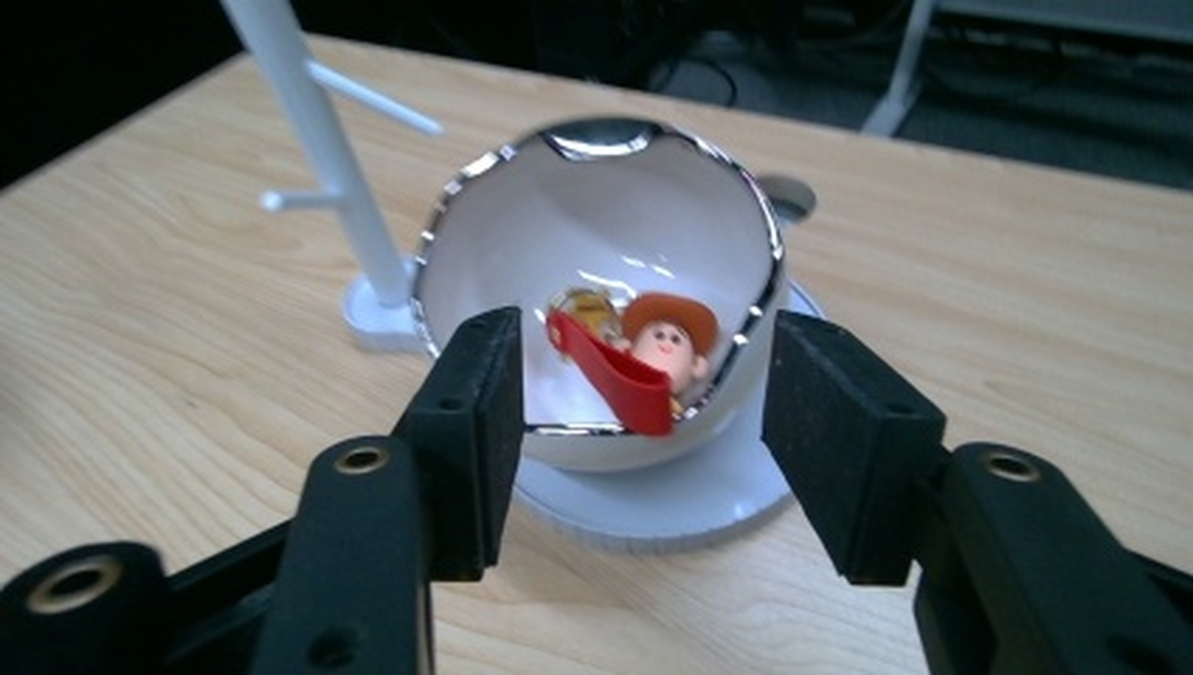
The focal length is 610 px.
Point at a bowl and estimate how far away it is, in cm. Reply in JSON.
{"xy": [606, 206], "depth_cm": 27.0}
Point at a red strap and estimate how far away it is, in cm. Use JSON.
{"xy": [631, 386], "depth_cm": 18.2}
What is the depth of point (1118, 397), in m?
0.256
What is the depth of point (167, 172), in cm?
46.7
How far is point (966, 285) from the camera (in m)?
0.304
